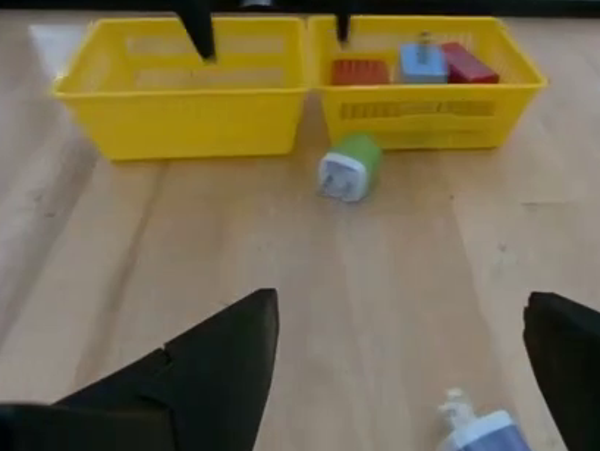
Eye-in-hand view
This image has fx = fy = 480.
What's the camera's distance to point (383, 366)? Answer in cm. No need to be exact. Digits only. 22
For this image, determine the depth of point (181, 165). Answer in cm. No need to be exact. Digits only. 33
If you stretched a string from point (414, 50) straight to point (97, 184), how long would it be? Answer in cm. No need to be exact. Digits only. 23
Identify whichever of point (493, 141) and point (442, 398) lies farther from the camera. point (493, 141)
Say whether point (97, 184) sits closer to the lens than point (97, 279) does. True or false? false
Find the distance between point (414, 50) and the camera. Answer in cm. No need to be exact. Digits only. 32
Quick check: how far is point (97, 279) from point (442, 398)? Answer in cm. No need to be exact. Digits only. 18
